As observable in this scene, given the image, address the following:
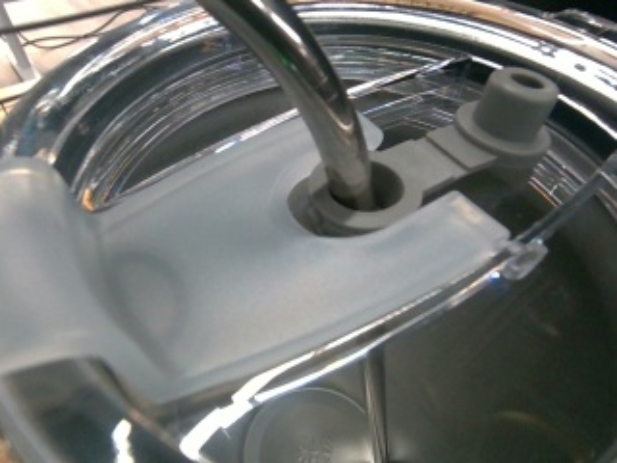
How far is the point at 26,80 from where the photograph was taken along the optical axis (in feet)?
5.039

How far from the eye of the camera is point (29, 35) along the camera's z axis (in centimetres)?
182.8

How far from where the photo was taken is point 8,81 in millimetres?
1551

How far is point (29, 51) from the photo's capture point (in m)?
1.739
